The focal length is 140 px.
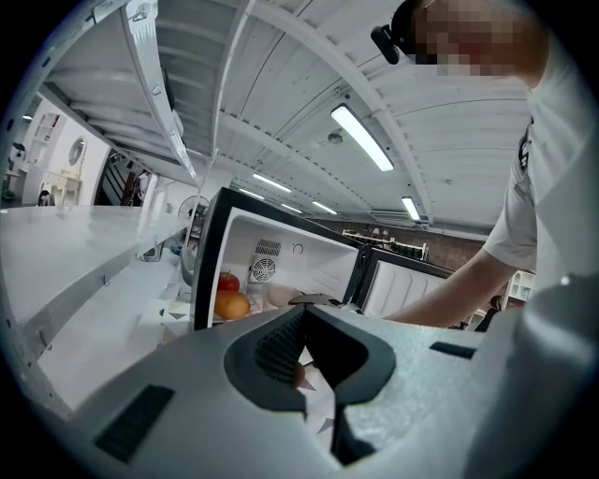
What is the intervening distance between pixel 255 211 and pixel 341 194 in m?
4.286

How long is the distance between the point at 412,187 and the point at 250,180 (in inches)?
181.19

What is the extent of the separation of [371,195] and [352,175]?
3.467 ft

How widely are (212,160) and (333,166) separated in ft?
7.837

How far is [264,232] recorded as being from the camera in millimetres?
447

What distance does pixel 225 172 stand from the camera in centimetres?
409.6

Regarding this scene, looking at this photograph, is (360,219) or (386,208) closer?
(386,208)

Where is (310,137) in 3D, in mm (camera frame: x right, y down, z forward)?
(147, -1719, 2158)

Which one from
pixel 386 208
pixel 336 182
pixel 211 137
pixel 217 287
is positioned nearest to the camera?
pixel 217 287

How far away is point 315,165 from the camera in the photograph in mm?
3045

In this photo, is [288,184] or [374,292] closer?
[374,292]

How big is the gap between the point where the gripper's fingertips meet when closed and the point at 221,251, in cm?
15.0

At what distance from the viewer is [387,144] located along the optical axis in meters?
1.692

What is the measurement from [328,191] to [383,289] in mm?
4225

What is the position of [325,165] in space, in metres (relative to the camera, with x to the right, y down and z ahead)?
(0.525, -1.612, 2.945)

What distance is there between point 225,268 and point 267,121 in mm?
2589

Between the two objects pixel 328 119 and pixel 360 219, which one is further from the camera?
pixel 360 219

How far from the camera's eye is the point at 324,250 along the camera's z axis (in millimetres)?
514

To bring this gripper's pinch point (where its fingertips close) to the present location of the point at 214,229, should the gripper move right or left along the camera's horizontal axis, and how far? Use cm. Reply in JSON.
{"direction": "left", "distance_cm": 12.8}

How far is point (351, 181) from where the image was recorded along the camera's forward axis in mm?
3306

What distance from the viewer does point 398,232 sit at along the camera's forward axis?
4.052 m

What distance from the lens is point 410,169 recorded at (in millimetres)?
1791

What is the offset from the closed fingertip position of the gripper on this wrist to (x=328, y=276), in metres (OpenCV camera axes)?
(0.087, 0.084, 0.367)

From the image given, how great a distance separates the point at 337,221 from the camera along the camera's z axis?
16.557 ft

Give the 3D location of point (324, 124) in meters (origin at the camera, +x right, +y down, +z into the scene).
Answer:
(0.335, -1.672, 1.769)

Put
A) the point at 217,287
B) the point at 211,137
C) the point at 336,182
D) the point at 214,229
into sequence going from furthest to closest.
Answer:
the point at 336,182 > the point at 211,137 > the point at 217,287 > the point at 214,229

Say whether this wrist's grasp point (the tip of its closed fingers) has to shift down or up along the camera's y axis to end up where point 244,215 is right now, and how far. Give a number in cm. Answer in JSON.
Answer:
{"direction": "up", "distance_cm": 8.6}
